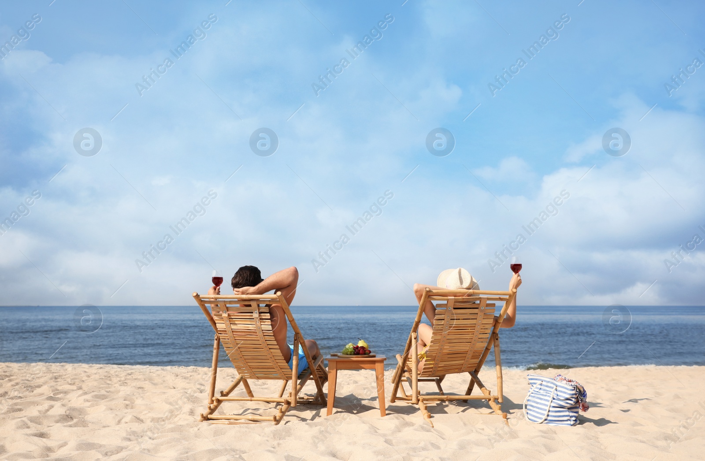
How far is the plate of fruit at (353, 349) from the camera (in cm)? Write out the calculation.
Edges: (336, 355), (375, 354)
Real span ≈ 39.3 cm
Span in pixels = √((375 − 336)² + (355 − 354)²) = 39 px
Focal length ≈ 430 px
Distance from the camera = focal length × real span / span in pixels = 430 × 39.3 / 39 = 433.3 cm
